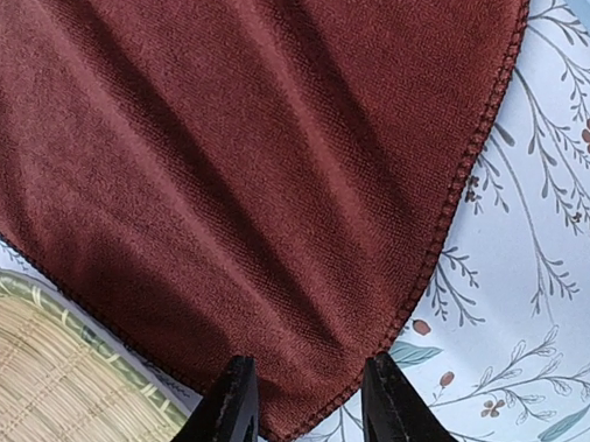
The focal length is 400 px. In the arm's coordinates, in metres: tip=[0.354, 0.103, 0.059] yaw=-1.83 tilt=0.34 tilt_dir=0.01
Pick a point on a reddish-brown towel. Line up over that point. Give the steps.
Reddish-brown towel: pixel (217, 99)
Where the gripper would land: (320, 292)
Gap right in the image ≈ -0.035 m
Gap up in the image ≈ 0.071 m
Image right, in the arm's axes = (cos(yaw), sin(yaw)) = (cos(-1.83), sin(-1.83)) = (-0.256, -0.967)
Image up, in the arm's axes = (-sin(yaw), cos(yaw)) = (0.967, -0.256)
Move = gap right · image right + gap up · image up = -0.035 · (-0.256, -0.967) + 0.071 · (0.967, -0.256) = (0.078, 0.016) m
New position = tip + move = (0.354, 0.103) + (0.078, 0.016) = (0.432, 0.119) m
Distance to move = √(0.078² + 0.016²) = 0.080 m
Already lined up (within 0.02 m)? 0.080 ≥ 0.02, so no
